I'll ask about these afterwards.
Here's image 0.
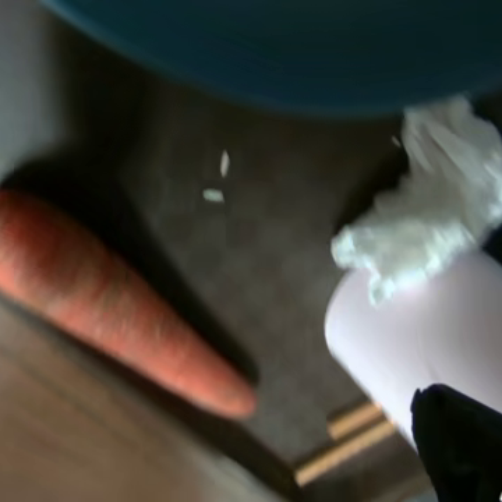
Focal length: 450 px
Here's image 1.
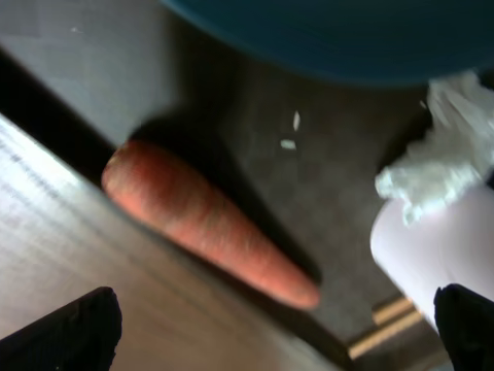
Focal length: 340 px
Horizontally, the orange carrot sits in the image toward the left.
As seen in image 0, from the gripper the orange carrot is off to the left.
